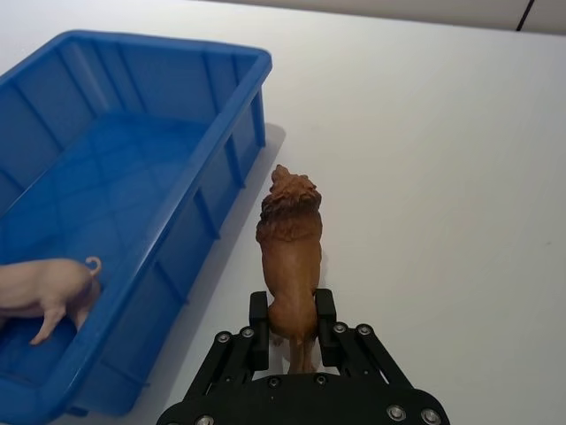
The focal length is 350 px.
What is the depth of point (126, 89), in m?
0.301
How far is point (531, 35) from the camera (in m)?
0.377
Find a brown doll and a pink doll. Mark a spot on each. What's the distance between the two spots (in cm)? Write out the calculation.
Brown doll: at (289, 237), depth ≈ 16.9 cm
Pink doll: at (43, 289), depth ≈ 18.1 cm
Difference across the image ≈ 13.1 cm
Depth difference = 18.1 - 16.9 = 1.2 cm
Distance = sqrt(difference across the image^2 + depth difference^2) = sqrt(13.1^2 + 1.2^2) = 13.2 cm
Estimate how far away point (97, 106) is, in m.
0.312
